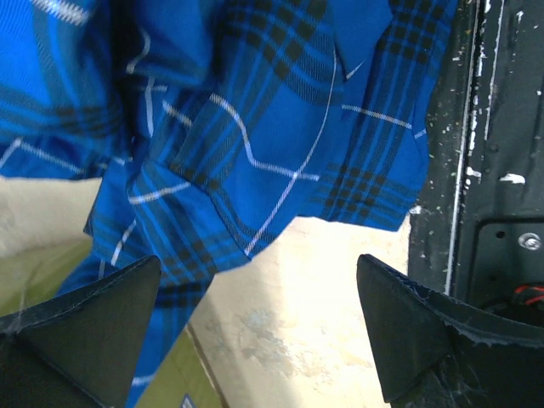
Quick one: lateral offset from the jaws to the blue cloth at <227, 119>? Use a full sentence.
In the left-right direction, the blue cloth at <227, 119> is displaced from the claw by 1.8 centimetres to the left.
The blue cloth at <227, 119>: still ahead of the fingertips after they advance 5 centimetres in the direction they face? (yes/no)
yes
